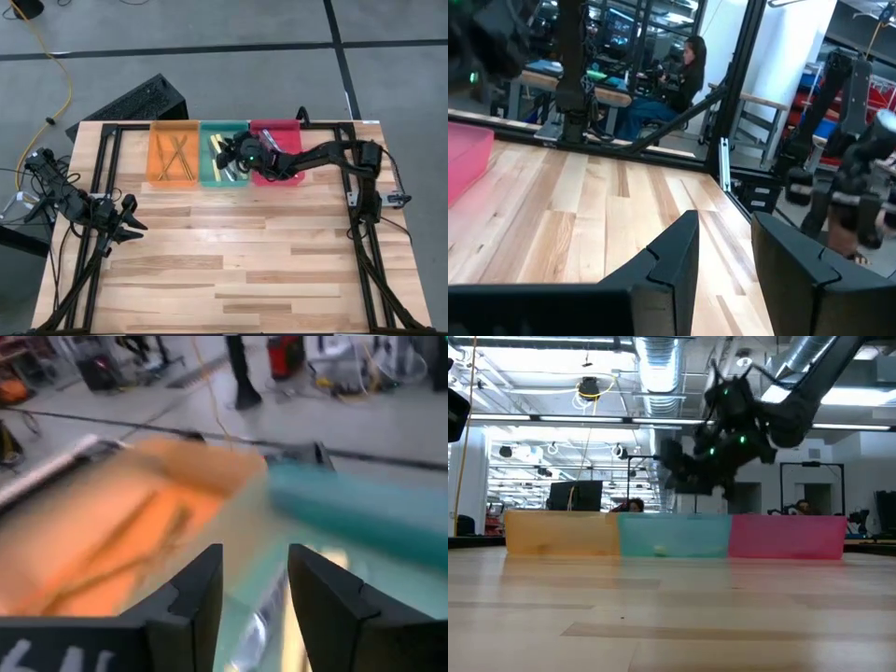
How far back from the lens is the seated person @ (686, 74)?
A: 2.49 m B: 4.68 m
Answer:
A
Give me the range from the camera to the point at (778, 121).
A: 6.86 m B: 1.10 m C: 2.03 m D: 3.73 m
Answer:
D
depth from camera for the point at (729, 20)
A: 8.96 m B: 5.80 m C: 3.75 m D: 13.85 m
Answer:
C
